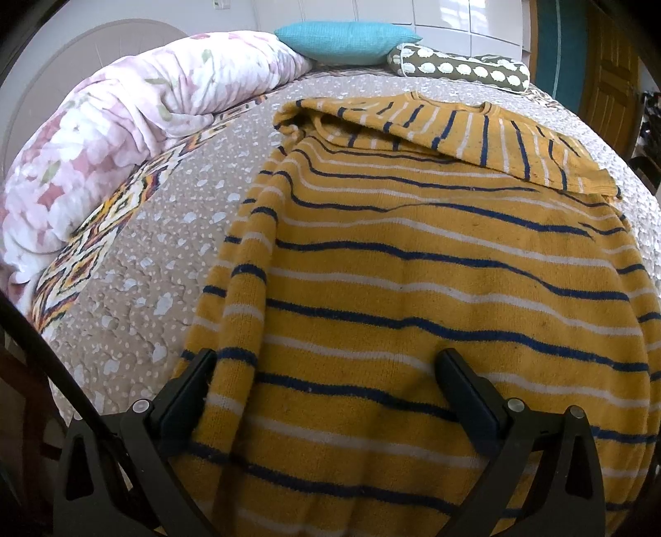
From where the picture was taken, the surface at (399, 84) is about 0.432 m away.
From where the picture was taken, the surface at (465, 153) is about 0.175 m away.
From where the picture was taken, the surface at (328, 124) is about 0.230 m away.
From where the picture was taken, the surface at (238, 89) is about 0.462 m away.
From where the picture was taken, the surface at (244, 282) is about 0.118 m away.
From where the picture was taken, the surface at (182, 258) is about 0.177 m away.
